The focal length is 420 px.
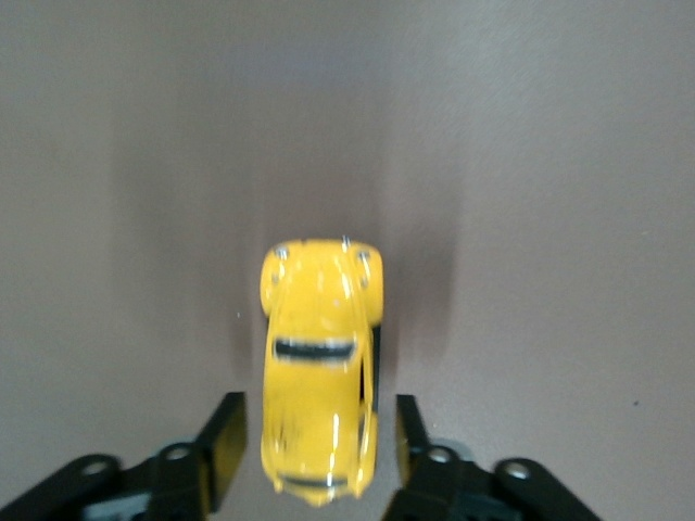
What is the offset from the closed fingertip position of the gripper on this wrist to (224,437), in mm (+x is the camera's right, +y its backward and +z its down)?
(-29, 32, -4)

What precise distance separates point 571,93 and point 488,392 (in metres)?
0.124

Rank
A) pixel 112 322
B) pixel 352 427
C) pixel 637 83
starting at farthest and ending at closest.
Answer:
1. pixel 112 322
2. pixel 637 83
3. pixel 352 427

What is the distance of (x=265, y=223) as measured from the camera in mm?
175

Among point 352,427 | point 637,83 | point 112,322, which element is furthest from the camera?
point 112,322

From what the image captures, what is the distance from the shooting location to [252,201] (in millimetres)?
175

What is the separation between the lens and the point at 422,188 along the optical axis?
0.554 ft

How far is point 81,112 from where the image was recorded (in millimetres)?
177

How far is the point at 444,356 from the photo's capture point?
174mm

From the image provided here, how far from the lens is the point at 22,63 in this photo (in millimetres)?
177

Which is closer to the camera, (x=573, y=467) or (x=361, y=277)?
(x=361, y=277)

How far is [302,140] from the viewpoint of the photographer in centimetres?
17.1

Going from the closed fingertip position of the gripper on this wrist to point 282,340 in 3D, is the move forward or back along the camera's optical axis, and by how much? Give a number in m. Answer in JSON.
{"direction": "back", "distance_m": 0.029}

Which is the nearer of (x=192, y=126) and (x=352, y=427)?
(x=352, y=427)

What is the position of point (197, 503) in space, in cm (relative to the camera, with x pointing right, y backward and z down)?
(-3.3, -8.9, 5.2)

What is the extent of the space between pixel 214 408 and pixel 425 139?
145 millimetres

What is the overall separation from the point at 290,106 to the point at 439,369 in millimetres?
124

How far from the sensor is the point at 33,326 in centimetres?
18.7

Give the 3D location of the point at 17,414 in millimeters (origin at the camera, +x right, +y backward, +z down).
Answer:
(-152, -191, 70)

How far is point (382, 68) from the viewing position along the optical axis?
0.544 ft

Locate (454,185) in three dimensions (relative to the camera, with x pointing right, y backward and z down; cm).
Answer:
(4.2, -16.8, -3.1)

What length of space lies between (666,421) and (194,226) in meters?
0.211

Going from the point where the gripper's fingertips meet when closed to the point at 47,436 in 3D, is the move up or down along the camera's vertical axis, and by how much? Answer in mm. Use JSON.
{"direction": "down", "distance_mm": 20}

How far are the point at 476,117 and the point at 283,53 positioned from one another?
0.266 ft

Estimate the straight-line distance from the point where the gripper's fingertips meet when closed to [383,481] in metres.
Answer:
0.046

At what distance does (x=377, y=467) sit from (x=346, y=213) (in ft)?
0.357

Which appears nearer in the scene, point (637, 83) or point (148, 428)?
point (637, 83)
